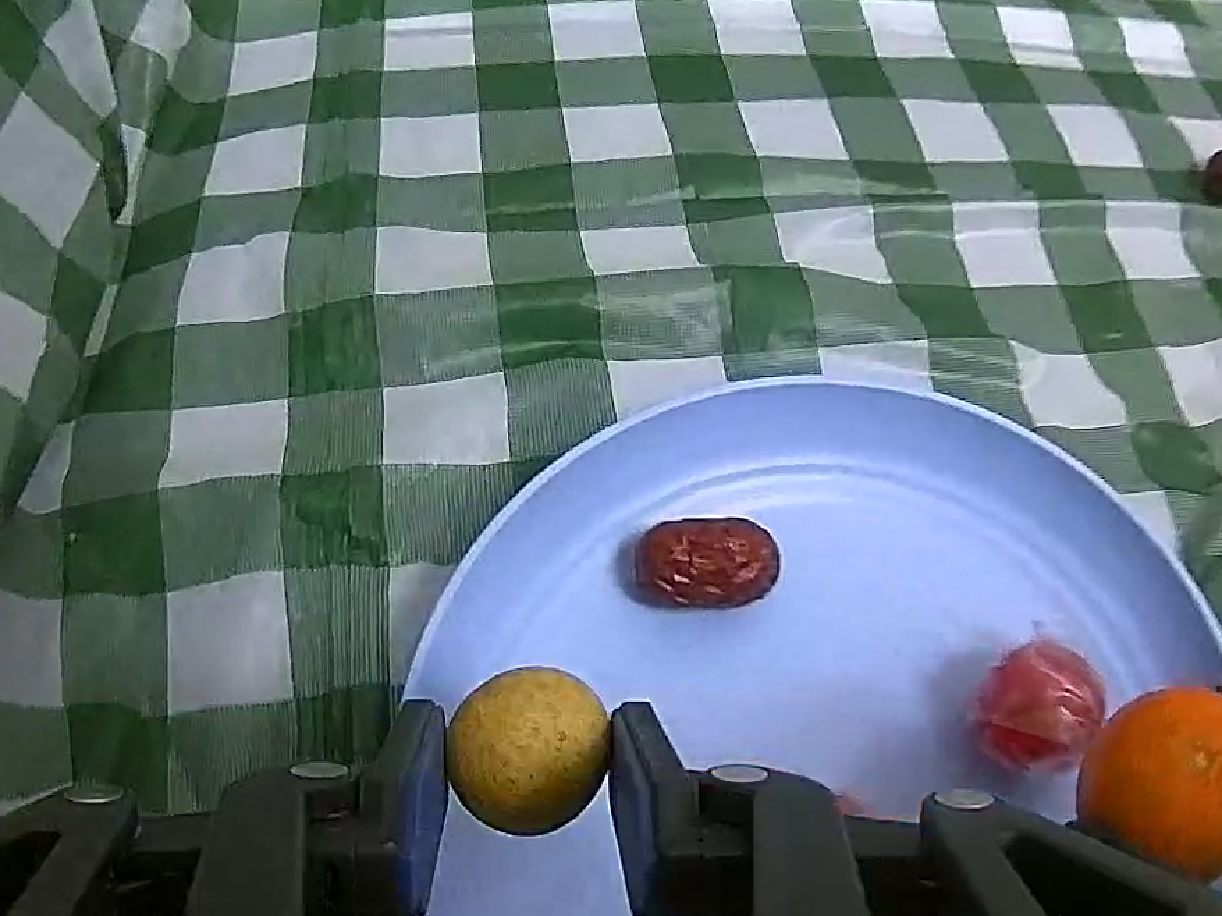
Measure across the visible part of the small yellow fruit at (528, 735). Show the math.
Real size ~ 2.4 cm
Edges: (528, 667), (528, 835)
Size in pixels = 835 - 667 = 168 px
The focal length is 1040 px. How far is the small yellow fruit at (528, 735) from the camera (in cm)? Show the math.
Distance = focal length * real size / size in pixels = 1040 * 2.4 / 168 = 14.9 cm
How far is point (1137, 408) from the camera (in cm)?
27.2
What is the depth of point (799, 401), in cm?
24.9
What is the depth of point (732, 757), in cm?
21.8
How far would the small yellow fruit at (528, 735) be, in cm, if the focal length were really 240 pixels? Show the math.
Distance = focal length * real size / size in pixels = 240 * 2.4 / 168 = 3.4 cm
